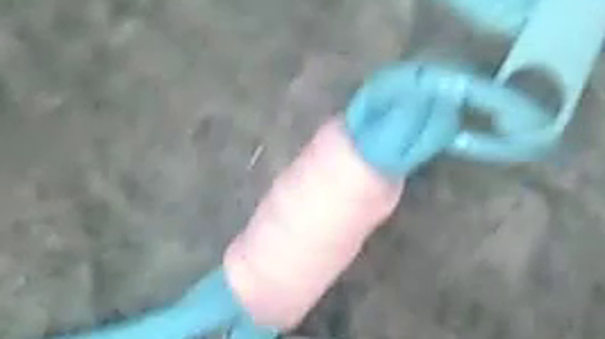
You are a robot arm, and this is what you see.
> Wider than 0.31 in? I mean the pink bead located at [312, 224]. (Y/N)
Y
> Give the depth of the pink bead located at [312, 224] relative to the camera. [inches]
6 in, roughly.
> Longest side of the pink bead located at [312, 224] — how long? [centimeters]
About 3 cm.
